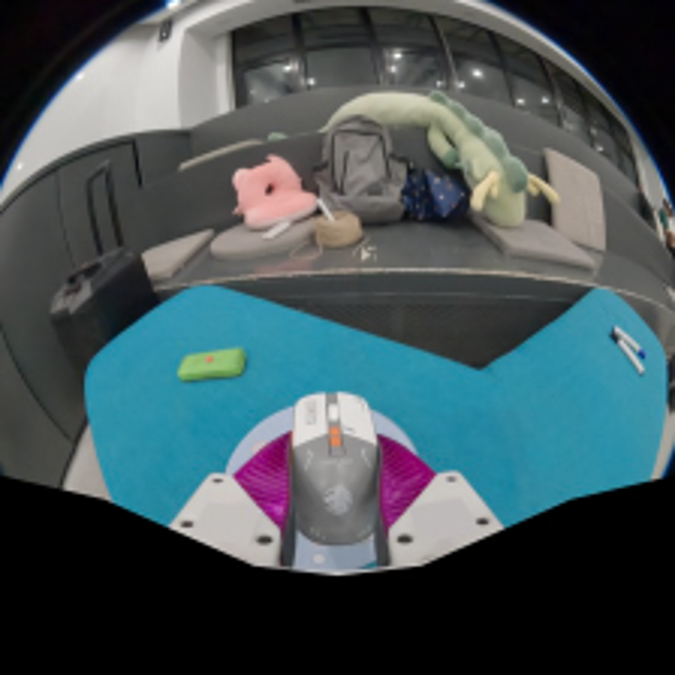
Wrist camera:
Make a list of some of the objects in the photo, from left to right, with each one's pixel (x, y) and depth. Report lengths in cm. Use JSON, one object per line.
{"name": "gray cushion", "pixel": [164, 260], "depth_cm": 83.0}
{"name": "green rectangular case", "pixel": [224, 363], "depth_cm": 36.0}
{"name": "gray cushion", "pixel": [236, 242], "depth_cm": 82.6}
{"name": "pink plush toy", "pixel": [269, 194], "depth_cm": 96.5}
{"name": "gray backpack", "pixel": [360, 173], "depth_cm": 80.8}
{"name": "dark blue bag", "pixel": [426, 194], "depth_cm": 83.1}
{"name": "green dragon plush toy", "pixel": [498, 182], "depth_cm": 61.2}
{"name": "gray cushion", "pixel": [531, 239], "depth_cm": 68.1}

